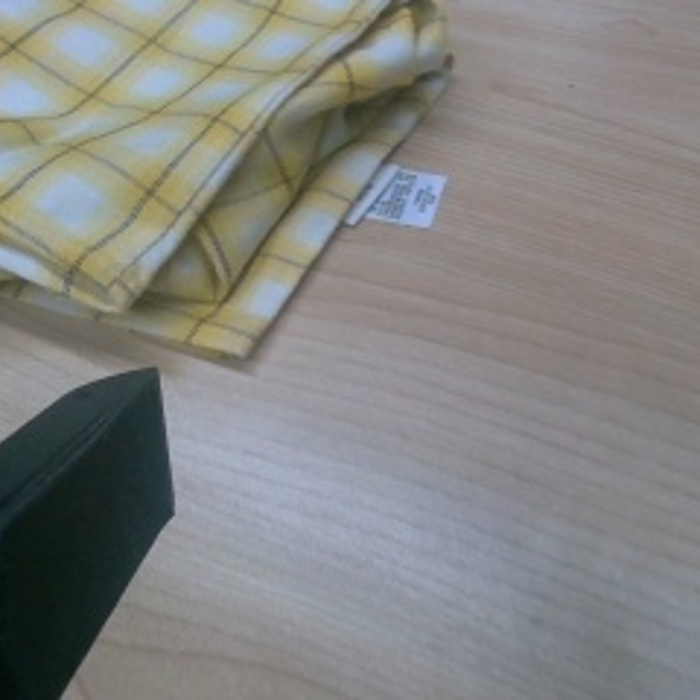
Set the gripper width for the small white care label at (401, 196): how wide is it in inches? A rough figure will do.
1
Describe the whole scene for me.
A folded yellow and white checked cloth with thin dark lines lies at the top left of a pale wood-grain surface, with a small white printed tag sticking out from its edge. A dark, blocky shape, probably part of the gripper, comes in from the lower left. The rest of the surface is clear.
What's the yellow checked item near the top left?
A folded piece of cloth
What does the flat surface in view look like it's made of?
It looks like light wood or a wood-grain laminate.
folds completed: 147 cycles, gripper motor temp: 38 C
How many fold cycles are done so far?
147 cycles
